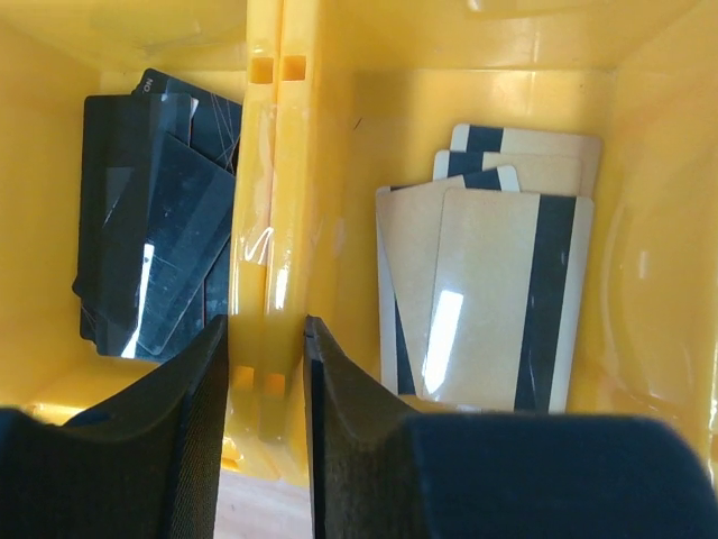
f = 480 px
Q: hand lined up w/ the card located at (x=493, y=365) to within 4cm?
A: no
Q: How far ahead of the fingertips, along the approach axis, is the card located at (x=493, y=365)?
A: 0.9cm
